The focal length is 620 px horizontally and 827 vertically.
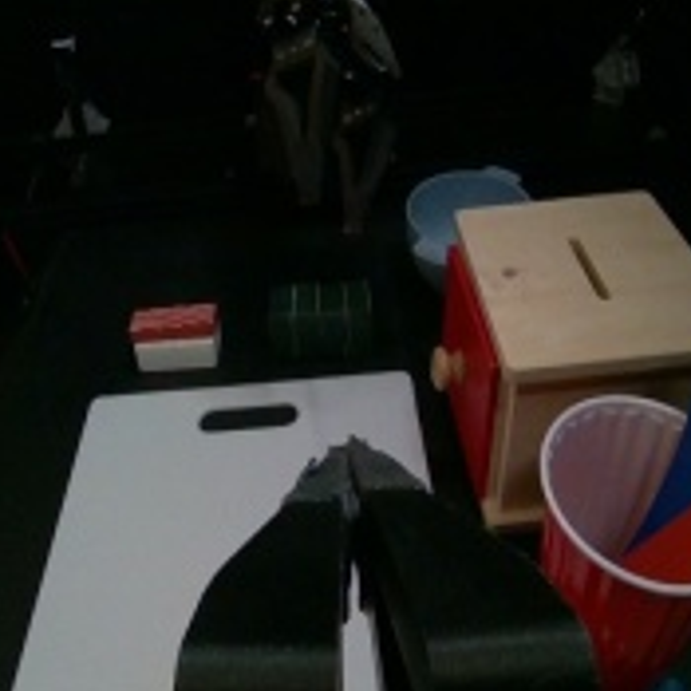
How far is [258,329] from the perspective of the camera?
0.563 m

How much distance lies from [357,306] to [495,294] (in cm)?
14.7

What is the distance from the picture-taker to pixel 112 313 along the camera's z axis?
1.941ft

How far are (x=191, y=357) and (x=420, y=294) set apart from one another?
218mm

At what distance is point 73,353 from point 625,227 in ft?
1.512

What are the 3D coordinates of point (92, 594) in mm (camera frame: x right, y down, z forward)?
(-162, 120, 382)

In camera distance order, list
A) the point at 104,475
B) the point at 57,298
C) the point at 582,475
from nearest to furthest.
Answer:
the point at 582,475, the point at 104,475, the point at 57,298

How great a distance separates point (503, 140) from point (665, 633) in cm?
58.6

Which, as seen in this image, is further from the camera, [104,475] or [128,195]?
[128,195]

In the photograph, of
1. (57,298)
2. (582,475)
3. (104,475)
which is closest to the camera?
(582,475)

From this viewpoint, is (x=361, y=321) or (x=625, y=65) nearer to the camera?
(x=361, y=321)

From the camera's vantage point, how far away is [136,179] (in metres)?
0.755

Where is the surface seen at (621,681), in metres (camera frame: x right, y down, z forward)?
(0.133, 0.121, 0.297)

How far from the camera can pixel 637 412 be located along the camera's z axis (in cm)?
32.4

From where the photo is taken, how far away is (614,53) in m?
0.807

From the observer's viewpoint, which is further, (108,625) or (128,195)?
(128,195)

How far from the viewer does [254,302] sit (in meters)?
0.595

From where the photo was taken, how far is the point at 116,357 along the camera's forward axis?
0.546m

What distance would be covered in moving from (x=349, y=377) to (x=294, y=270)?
154 mm

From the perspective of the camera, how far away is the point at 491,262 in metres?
0.418

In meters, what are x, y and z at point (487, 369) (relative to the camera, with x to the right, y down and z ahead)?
(0.084, 0.011, 0.374)

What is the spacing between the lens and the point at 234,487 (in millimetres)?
438

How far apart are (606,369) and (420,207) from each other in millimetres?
296
